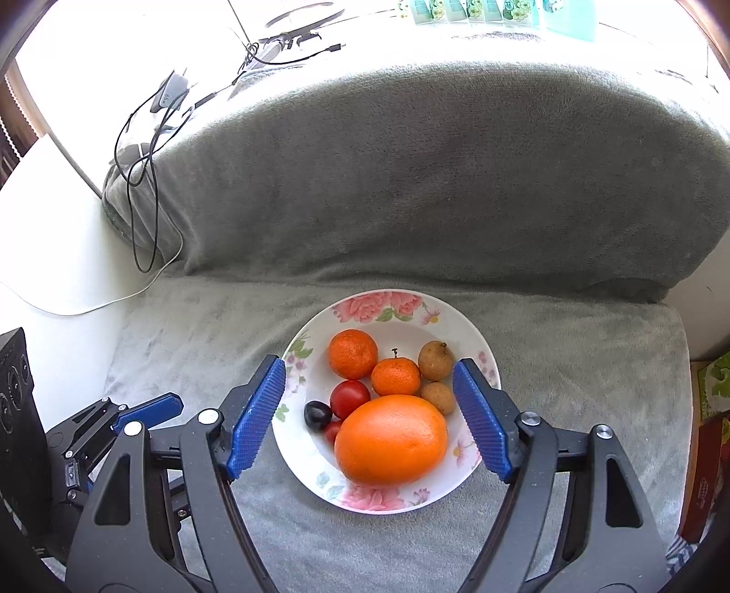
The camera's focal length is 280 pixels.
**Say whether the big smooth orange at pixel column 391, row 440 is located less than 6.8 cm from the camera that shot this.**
No

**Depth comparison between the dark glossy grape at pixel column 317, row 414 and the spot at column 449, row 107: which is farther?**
The dark glossy grape at pixel column 317, row 414

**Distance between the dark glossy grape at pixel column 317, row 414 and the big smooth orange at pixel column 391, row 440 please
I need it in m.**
Approximately 0.077 m

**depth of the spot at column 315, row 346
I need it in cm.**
Approximately 23.8 cm

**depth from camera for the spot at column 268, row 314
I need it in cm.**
Approximately 29.8 cm

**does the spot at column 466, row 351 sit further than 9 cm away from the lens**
Yes

